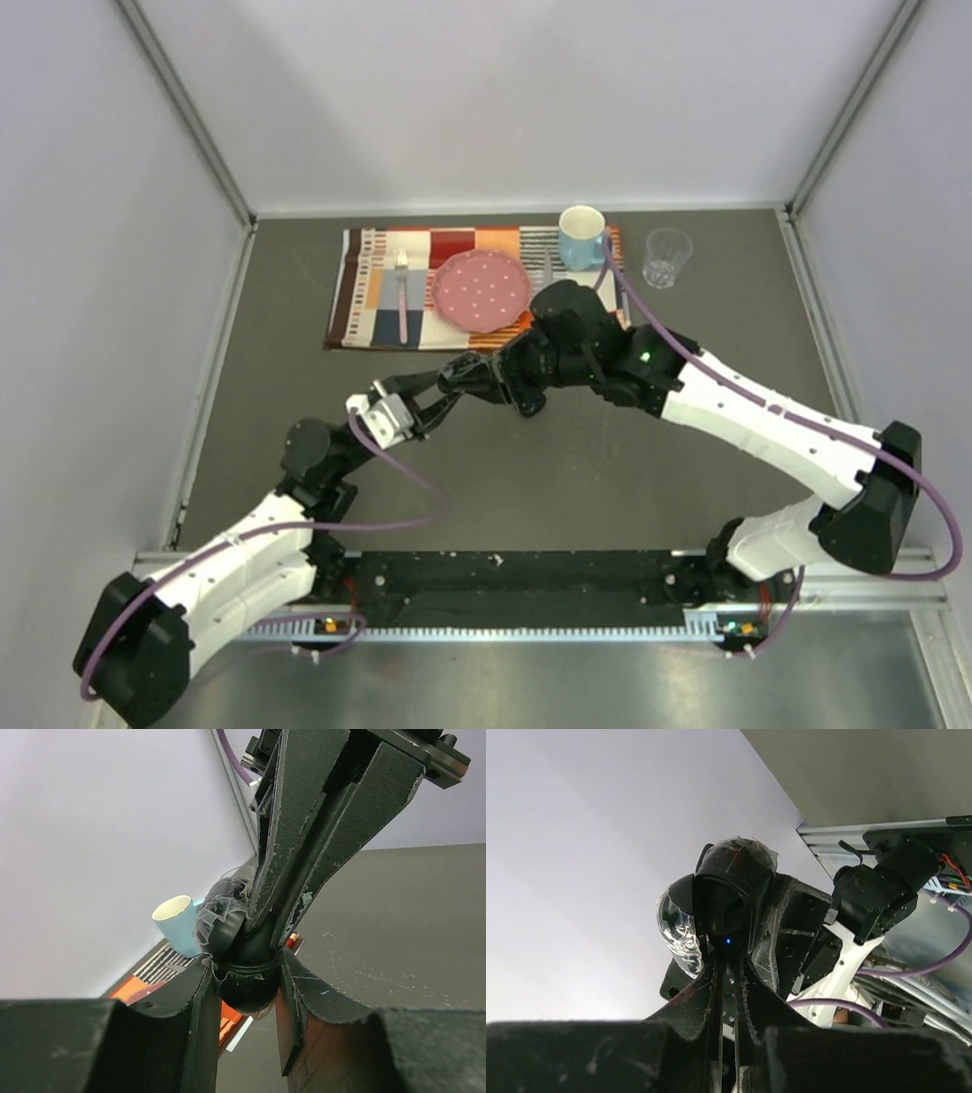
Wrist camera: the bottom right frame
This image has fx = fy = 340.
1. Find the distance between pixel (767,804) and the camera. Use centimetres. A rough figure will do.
Relative to the camera, pixel (767,804) sits at a depth of 68 cm.
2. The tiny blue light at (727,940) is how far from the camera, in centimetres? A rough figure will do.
The tiny blue light at (727,940) sits 15 cm from the camera.
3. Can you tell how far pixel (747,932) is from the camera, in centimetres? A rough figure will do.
The camera is separated from pixel (747,932) by 15 cm.
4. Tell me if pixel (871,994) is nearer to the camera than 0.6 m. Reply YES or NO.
NO
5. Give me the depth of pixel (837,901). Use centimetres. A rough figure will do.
Pixel (837,901) sits 41 cm from the camera.
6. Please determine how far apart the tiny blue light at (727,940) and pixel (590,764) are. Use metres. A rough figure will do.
In the real scene, the tiny blue light at (727,940) and pixel (590,764) are separated by 0.55 m, point to point.
